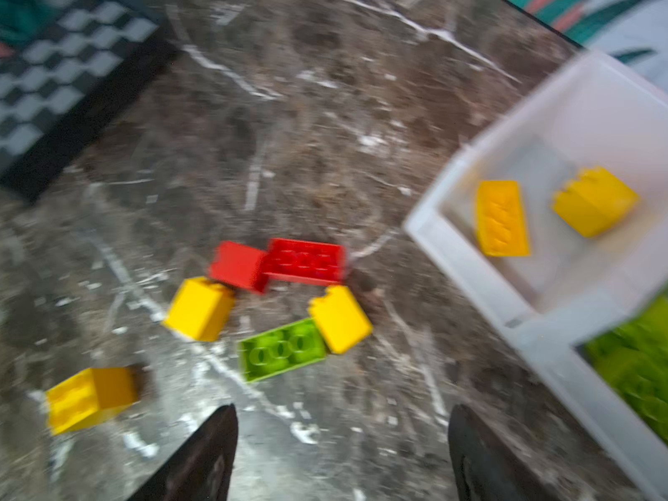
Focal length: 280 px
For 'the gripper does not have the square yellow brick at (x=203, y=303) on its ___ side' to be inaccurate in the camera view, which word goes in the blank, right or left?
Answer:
left
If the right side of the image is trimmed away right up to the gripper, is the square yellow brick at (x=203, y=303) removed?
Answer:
no
